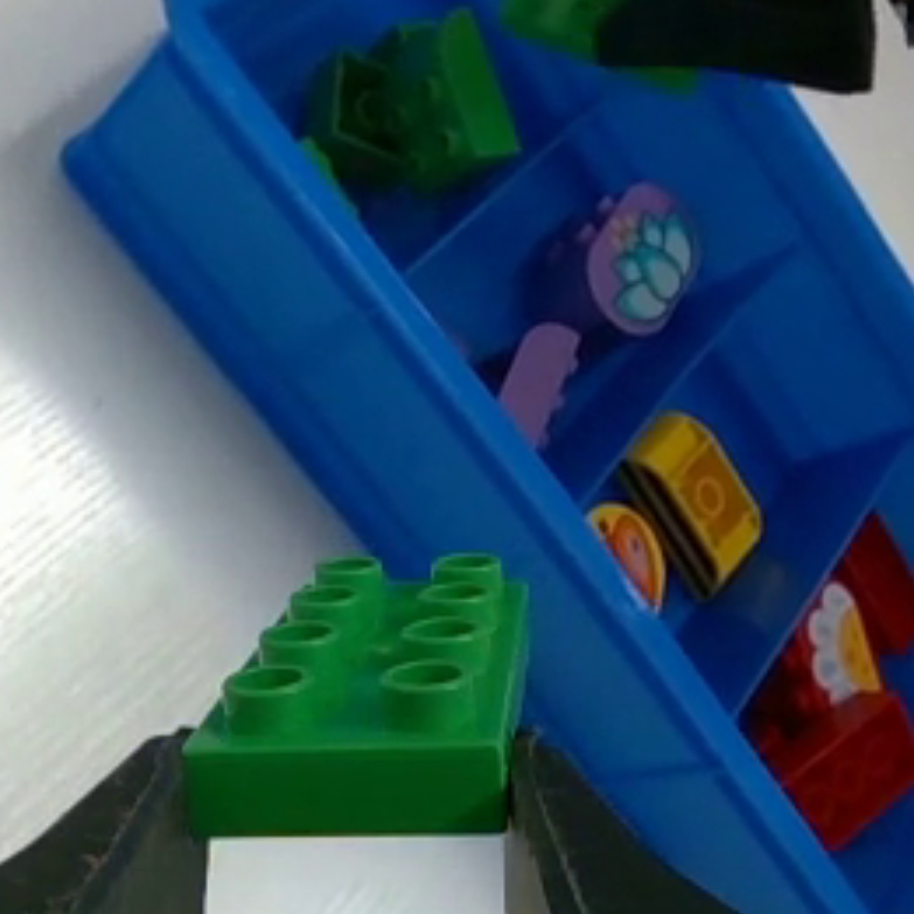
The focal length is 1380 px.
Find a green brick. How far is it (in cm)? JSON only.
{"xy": [369, 723], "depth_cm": 14.1}
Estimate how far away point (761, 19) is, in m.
0.36
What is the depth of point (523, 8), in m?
0.39
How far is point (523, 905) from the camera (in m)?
0.12
